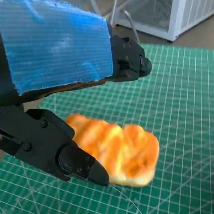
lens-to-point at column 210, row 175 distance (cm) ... 17.8
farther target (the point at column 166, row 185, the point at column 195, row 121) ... point at column 195, row 121
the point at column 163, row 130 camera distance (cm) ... 21.8
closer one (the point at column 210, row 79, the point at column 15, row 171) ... point at column 15, row 171
